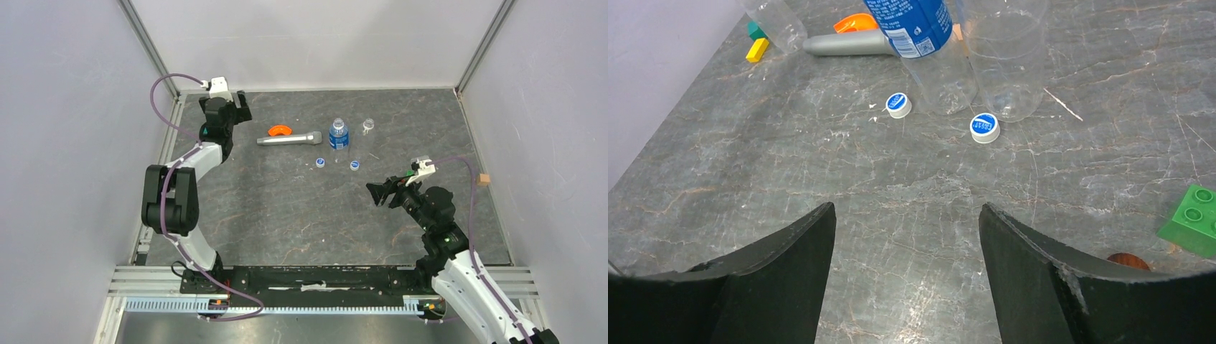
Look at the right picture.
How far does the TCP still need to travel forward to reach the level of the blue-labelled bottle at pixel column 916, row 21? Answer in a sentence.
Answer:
Along the tool axis, the blue-labelled bottle at pixel column 916, row 21 sits beyond the tool tip by 175 mm.
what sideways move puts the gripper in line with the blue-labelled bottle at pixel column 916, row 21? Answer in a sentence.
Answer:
The lateral shift required before the jaws line up with the blue-labelled bottle at pixel column 916, row 21 is 7 mm to the right.
